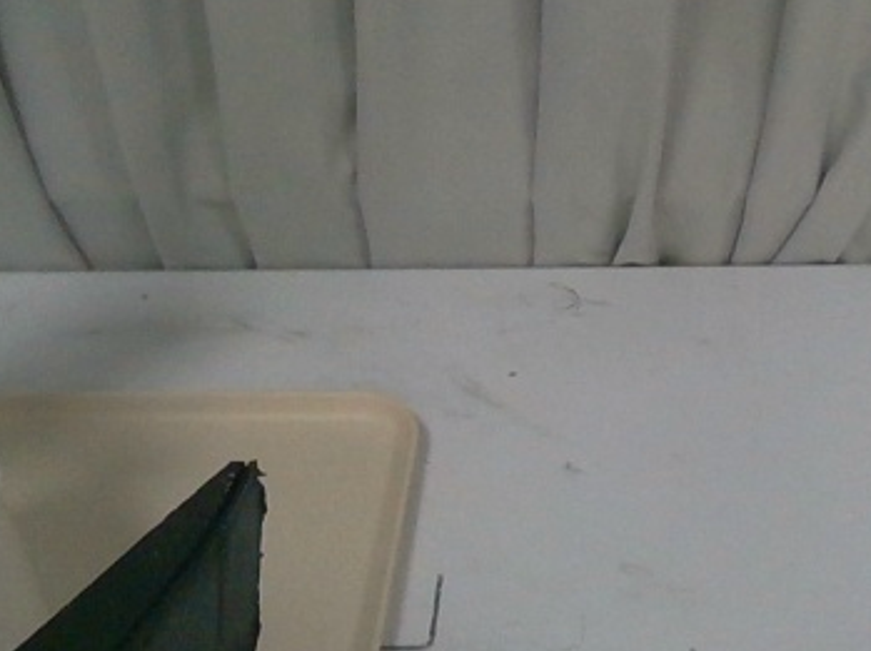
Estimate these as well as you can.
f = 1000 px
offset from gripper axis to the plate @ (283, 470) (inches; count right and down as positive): [-5.2, +10.0]
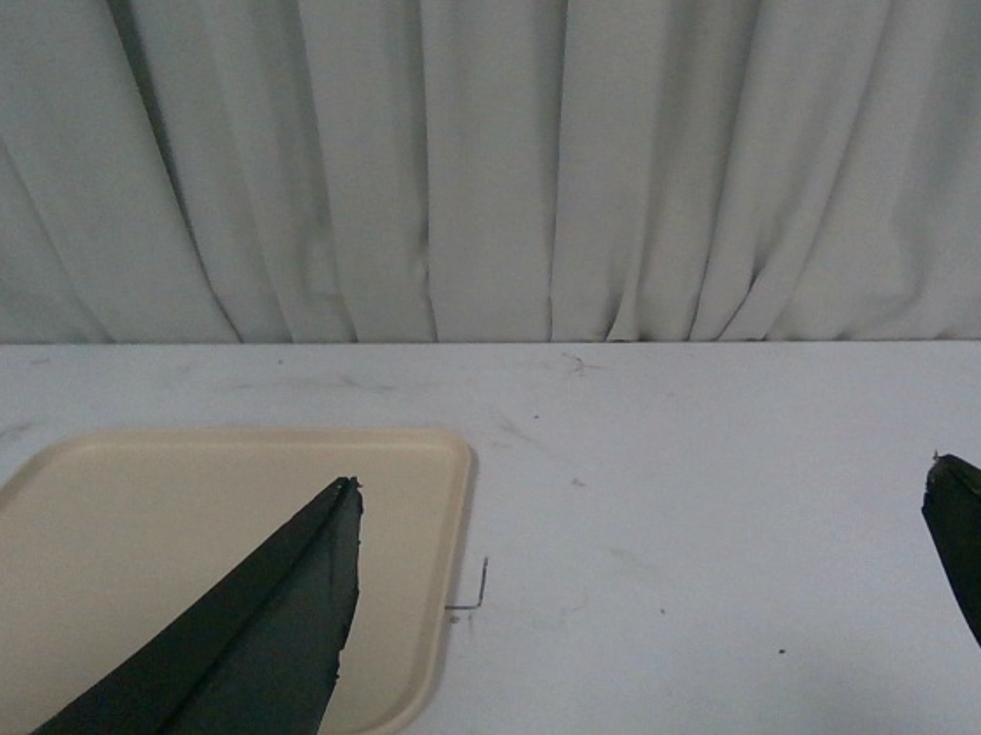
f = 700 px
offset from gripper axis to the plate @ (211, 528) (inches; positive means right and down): [-8.9, +10.1]
